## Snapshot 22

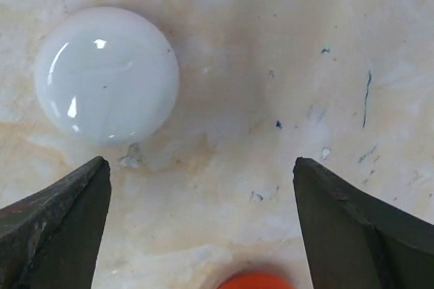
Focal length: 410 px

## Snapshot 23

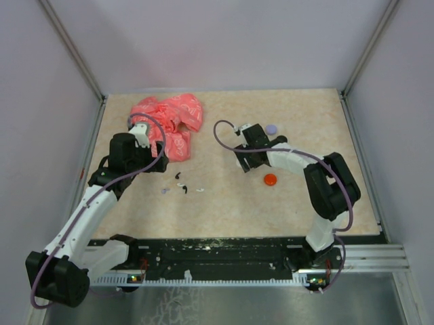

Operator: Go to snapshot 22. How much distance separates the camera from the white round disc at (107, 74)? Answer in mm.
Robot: 140
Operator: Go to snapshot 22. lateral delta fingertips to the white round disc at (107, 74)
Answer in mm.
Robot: left by 34
